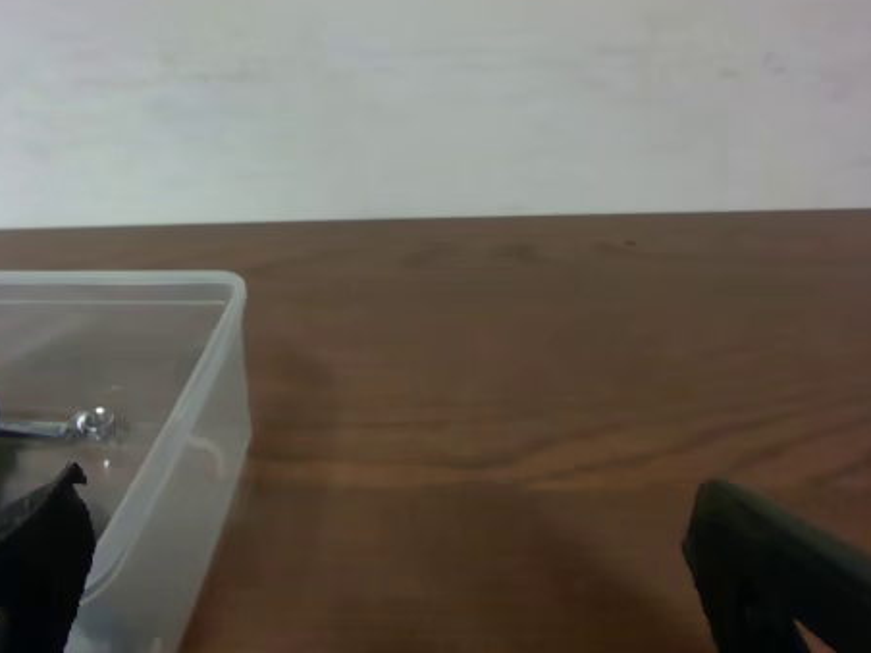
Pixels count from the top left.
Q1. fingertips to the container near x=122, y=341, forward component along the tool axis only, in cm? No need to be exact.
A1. 22 centimetres.

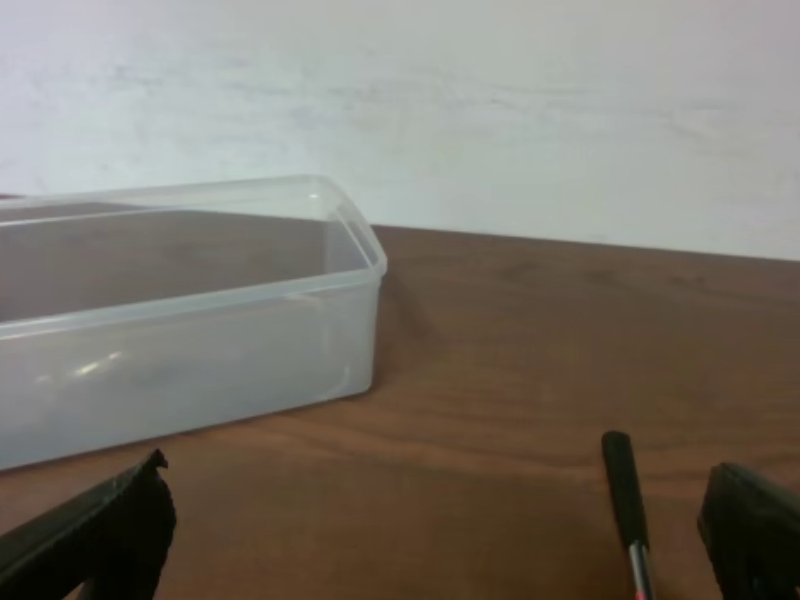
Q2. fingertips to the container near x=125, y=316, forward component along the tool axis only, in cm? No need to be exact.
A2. 18 centimetres.

